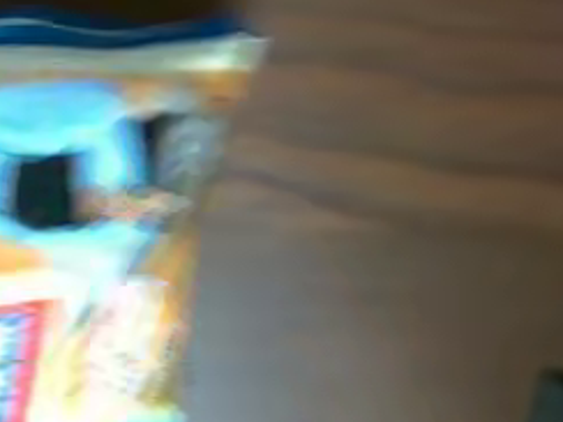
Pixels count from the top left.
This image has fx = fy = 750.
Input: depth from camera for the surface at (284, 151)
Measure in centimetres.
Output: I'd estimate 22.8 centimetres.
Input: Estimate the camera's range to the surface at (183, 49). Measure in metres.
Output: Close to 0.190 metres.
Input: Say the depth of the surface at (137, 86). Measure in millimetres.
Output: Maybe 182 millimetres.
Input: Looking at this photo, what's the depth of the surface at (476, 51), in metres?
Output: Roughly 0.229 metres.
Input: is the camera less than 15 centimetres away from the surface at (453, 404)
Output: no
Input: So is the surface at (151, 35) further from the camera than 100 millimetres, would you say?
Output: yes
